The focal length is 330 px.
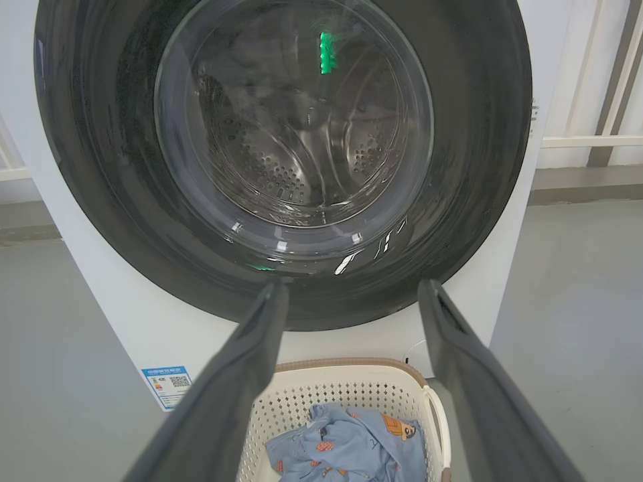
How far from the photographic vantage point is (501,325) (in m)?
0.699

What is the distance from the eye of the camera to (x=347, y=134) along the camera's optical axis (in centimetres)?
40.0

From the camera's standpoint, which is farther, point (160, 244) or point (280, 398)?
point (280, 398)

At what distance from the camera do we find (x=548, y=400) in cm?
53.3

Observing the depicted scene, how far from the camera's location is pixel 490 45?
277 millimetres

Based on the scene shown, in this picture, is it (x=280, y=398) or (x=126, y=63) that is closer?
(x=126, y=63)

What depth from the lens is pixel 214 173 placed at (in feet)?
1.347

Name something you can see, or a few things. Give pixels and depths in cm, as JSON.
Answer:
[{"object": "steel drum", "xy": [297, 154], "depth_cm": 41.9}]

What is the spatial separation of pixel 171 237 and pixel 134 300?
12.8 cm

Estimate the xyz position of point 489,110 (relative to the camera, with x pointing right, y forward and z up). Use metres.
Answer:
(0.169, 0.311, 0.131)

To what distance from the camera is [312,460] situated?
1.417ft

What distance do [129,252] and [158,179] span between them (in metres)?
0.091

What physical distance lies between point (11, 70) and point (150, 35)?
0.479 ft

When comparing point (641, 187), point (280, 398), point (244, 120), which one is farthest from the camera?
point (641, 187)

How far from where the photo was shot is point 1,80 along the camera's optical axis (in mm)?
336

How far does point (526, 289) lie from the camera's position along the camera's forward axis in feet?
2.610

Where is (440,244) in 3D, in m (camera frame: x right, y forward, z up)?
(0.144, 0.388, -0.006)

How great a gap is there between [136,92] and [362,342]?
43.5 cm
